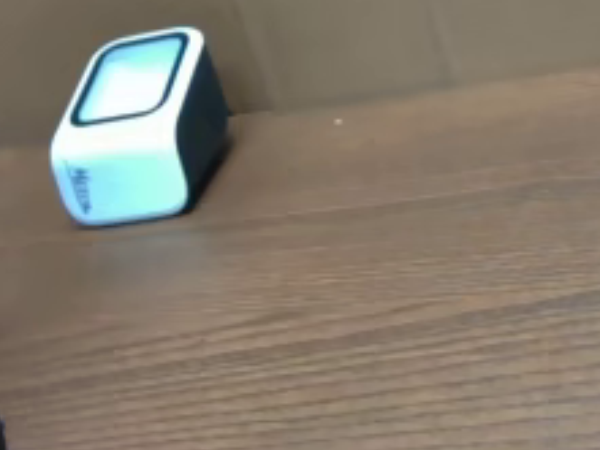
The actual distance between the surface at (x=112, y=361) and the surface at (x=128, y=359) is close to 9 millimetres.
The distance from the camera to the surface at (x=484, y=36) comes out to 614 millimetres.
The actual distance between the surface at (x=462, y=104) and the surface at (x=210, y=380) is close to 277 millimetres.
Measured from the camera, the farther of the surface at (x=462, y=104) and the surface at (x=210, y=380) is the surface at (x=462, y=104).
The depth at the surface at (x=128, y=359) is 471 millimetres.
